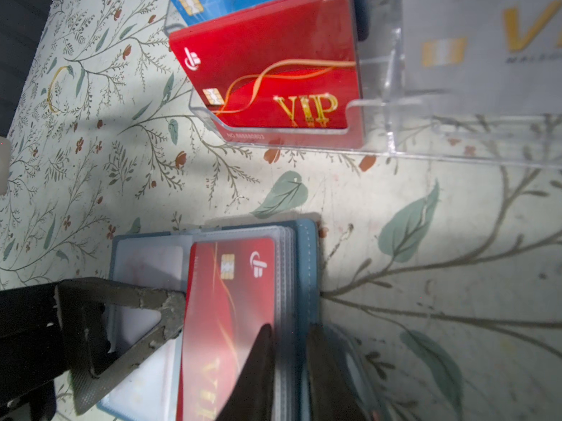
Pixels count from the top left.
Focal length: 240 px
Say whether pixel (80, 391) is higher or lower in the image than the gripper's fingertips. lower
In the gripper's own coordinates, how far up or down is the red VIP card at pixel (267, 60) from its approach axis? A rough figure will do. up: 4 in
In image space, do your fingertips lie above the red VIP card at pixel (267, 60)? no
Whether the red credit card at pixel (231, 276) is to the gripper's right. no
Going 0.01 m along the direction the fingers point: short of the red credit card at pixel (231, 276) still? yes
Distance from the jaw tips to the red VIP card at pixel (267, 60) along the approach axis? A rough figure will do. 2 in
